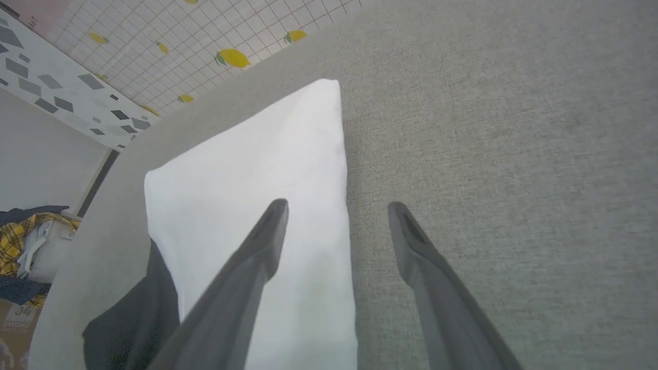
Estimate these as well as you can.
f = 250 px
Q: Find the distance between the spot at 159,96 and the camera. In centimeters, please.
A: 106.4
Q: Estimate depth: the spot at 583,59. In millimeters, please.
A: 138
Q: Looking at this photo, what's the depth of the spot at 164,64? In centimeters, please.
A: 92.5
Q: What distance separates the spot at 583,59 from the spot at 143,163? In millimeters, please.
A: 525
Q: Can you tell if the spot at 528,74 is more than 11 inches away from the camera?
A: no
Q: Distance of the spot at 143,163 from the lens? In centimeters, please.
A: 40.7
